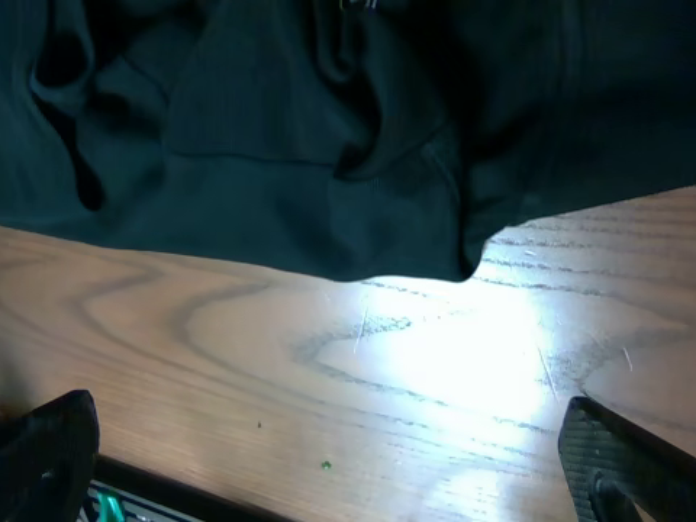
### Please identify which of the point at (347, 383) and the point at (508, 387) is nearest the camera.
The point at (508, 387).

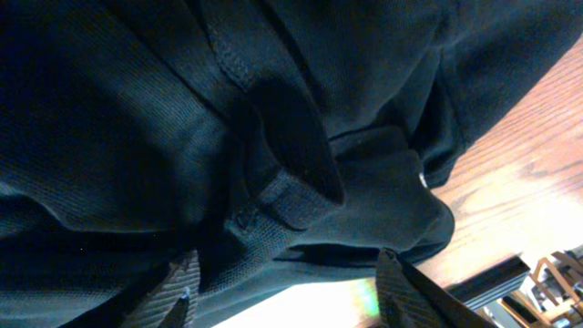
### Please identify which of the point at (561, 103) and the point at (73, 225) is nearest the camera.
The point at (73, 225).

